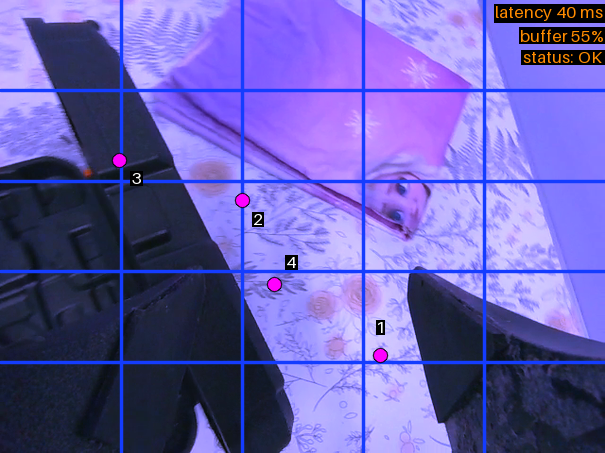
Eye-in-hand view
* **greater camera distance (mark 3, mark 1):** mark 1
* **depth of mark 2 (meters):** 0.353
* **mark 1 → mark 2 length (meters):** 0.193
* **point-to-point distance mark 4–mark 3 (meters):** 0.207
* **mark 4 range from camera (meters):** 0.336
